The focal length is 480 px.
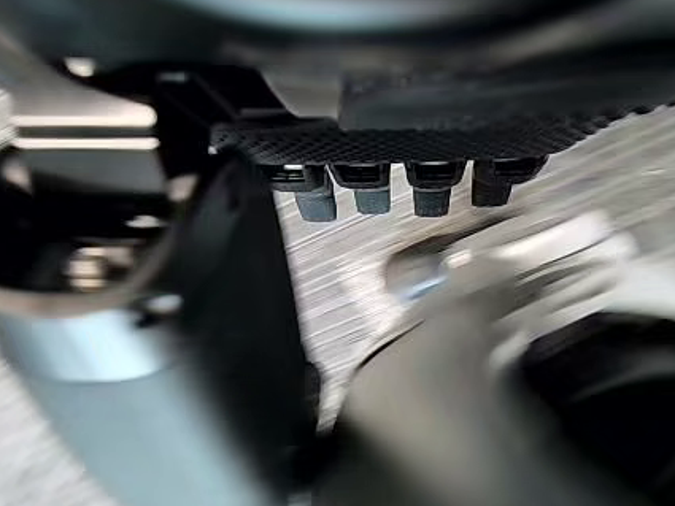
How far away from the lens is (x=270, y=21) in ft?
0.15

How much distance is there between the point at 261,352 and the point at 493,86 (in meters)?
0.05

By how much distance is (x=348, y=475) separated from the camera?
77 millimetres

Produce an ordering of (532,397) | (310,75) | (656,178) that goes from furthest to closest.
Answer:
(656,178) → (532,397) → (310,75)

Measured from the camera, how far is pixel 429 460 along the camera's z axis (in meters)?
0.07

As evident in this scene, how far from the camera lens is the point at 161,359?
5.5 cm

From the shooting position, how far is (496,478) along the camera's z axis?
63mm

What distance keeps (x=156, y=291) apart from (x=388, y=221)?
574mm

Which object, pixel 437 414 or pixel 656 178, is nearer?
pixel 437 414

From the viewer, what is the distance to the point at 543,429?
0.07 m

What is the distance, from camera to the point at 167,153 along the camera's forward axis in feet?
0.19

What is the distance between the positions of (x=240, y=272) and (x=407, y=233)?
56.3 centimetres

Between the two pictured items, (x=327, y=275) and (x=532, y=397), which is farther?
(x=327, y=275)

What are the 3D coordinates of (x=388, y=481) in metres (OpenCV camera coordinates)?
(0.008, 0.036, 0.071)

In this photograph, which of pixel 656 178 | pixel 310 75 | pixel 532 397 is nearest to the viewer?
pixel 310 75

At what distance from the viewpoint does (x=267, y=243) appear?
7.0 cm

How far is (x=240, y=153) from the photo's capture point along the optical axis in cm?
6.5

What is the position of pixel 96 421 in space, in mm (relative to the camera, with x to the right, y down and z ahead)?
(-27, 19, 57)

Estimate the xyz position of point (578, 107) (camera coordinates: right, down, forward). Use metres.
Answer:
(0.029, -0.018, 0.057)

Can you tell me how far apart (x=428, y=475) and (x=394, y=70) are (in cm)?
5.6

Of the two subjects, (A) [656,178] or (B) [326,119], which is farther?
(A) [656,178]

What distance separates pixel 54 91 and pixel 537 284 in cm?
14.3
